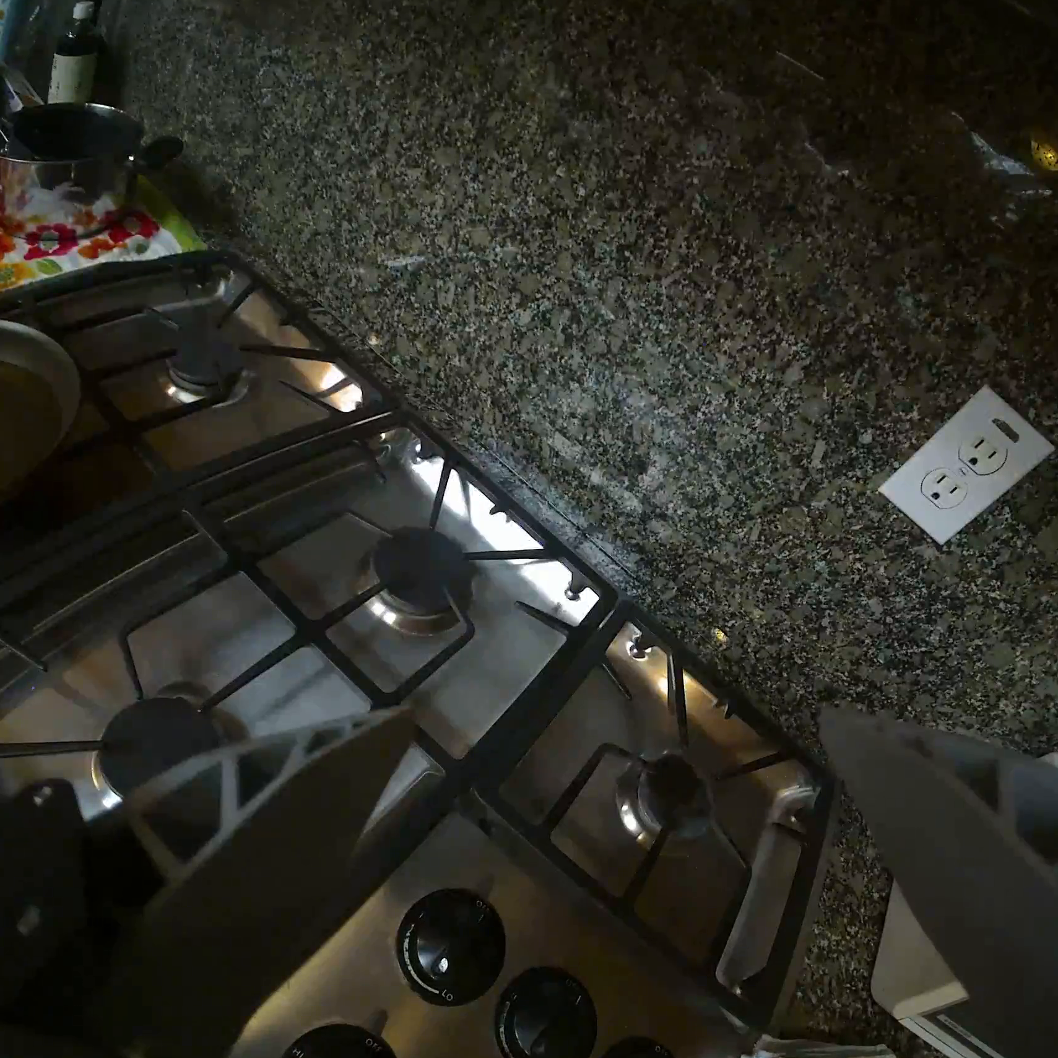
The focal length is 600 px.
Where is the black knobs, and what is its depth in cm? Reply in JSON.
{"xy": [450, 945], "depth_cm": 34.0}
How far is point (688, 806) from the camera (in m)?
0.48
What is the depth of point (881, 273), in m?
0.41
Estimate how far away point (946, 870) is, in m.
0.07
